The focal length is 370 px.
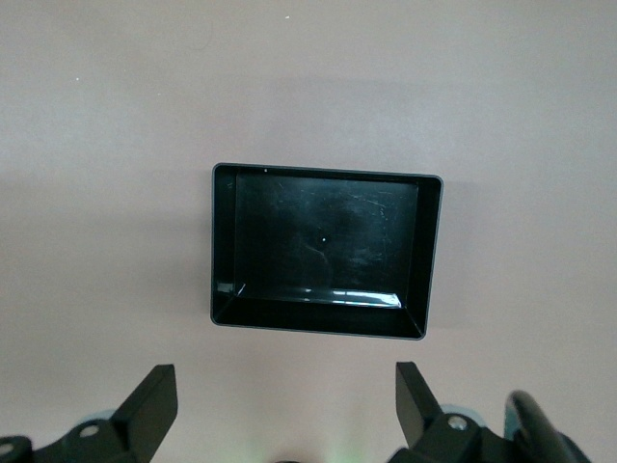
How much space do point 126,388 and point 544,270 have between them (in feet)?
2.528

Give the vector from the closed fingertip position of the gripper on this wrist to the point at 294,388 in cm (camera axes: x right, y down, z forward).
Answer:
(-1.9, 22.2, 51.0)

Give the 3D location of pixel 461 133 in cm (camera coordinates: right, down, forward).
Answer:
(23.7, -15.7, 58.6)

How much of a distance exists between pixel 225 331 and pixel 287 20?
52.6 centimetres

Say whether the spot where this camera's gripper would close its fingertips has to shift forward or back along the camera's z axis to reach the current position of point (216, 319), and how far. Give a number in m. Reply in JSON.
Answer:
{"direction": "forward", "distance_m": 0.401}

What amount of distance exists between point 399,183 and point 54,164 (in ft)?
1.920

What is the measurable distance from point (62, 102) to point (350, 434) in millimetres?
767

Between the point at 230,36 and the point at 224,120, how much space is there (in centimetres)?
12.9

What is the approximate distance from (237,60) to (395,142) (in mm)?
283

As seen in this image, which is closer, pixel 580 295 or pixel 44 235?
pixel 580 295

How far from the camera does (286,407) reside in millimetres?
681

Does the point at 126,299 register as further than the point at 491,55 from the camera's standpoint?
Yes

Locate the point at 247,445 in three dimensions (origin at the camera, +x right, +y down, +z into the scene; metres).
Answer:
(-0.120, 0.400, 0.698)

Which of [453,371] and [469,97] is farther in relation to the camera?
[453,371]

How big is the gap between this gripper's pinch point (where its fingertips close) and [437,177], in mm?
413

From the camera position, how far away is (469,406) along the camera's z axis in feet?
2.160

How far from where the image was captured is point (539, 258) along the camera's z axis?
609 millimetres

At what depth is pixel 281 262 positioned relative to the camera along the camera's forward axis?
25.20 inches

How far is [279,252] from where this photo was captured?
0.637 metres

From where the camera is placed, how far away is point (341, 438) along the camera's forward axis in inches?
26.93

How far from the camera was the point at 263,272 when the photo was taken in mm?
645

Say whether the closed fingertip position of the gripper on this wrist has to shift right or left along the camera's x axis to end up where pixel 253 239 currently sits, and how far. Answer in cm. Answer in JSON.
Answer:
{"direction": "left", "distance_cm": 8.8}

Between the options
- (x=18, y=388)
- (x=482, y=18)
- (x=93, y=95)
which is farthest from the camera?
(x=18, y=388)

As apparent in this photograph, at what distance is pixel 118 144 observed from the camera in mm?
622

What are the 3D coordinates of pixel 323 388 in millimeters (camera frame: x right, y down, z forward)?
(22, 280, 671)

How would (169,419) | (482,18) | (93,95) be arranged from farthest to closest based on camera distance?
(93,95) → (482,18) → (169,419)

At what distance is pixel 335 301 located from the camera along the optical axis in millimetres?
645
